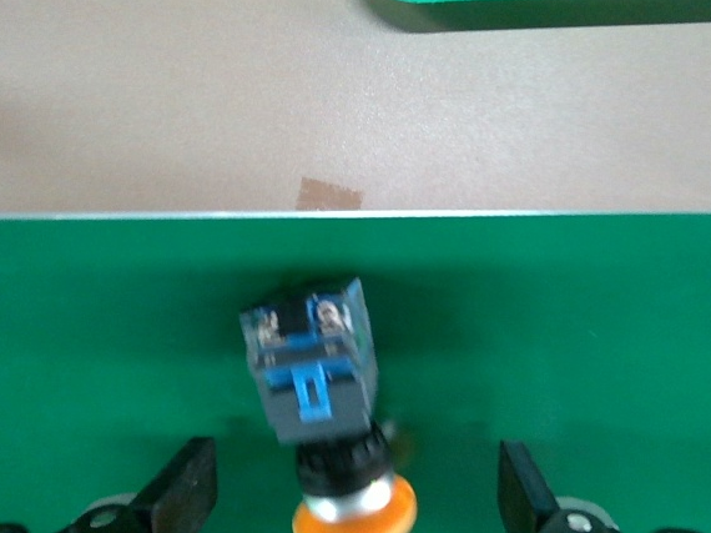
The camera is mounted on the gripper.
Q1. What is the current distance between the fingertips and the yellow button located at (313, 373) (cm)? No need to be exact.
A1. 5

